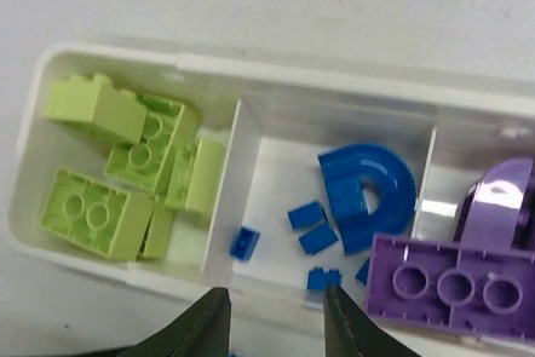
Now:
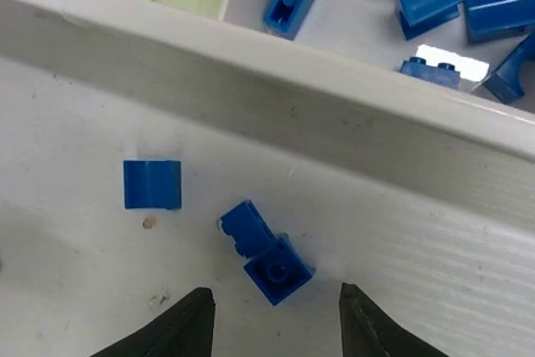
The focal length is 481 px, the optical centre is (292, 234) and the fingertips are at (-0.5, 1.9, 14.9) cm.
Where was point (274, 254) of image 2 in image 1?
out of view
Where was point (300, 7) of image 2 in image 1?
[249, 246]
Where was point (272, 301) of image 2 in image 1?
out of view
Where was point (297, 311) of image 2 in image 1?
out of view
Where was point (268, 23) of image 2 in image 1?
[233, 255]
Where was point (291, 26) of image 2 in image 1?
[245, 256]
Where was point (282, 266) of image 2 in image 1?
out of view
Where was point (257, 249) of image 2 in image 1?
out of view
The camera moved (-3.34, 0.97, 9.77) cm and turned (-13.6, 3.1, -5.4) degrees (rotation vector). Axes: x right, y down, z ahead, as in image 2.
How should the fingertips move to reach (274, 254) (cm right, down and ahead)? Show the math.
Match in image 1: out of view, so can't triangulate
Depth ≈ 14.8 cm
Right of the camera = (x - centre x) · depth / focal length = (274 - 292) · 14.8 / 481 = -0.6 cm
Down from the camera = (y - centre y) · depth / focal length = (254 - 234) · 14.8 / 481 = 0.6 cm
From the fingertips = (right, down, depth) - fingertips = (-0.6, 0.6, 14.8) - (-0.5, 1.9, 14.9) = (-0.1, -1.3, -0.1) cm
Would closing now pinch that exact spot? maybe
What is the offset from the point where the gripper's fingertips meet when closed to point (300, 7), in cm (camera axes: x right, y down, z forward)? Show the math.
Match in image 1: (249, 246)
Lens distortion: small
Without the rotation = (249, 246) rotated by (13.6, -3.1, 5.4) degrees = (226, 125)
Shift in y = 125 - 7 = 118 px
Pixels from centre = 125 - 234 = -109 px
Depth = (focal length · move down - pixels from centre · move ahead) / shift = (481 · 0.97 - (-109) · 9.77) / 118 = (466.57 - (-1064.93)) / 118 = 1531.5 / 118 = 13.0 cm
Right of the camera = (x - centre x) · depth / focal length = (300 - 292) · 13.0 / 481 = 0.2 cm
Down from the camera = (y - centre y) · depth / focal length = (7 - 234) · 13.0 / 481 = -6.1 cm
From the fingertips = (right, down, depth) - fingertips = (0.2, -6.1, 13.0) - (-0.5, 1.9, 14.9) = (0.7, -8.0, -1.9) cm
Would closing now pinch that exact spot? no
